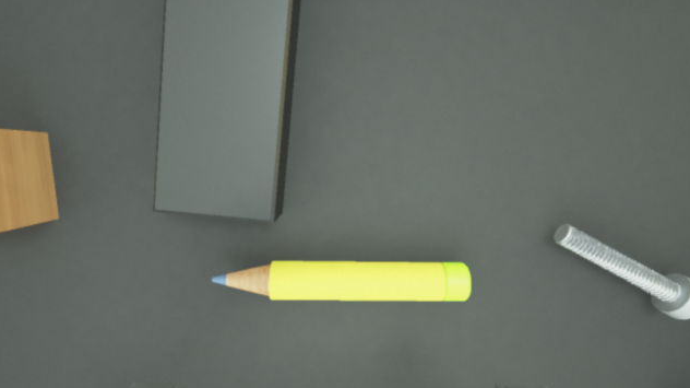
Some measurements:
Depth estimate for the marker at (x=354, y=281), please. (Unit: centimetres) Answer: 16.7 centimetres
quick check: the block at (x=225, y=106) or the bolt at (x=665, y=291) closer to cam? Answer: The block
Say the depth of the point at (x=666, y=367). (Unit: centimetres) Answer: 19.3 centimetres
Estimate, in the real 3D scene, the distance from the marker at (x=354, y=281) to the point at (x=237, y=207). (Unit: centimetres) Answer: 5.8 centimetres
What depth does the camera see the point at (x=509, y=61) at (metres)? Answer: 0.176 metres
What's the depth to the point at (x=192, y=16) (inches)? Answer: 5.6 inches
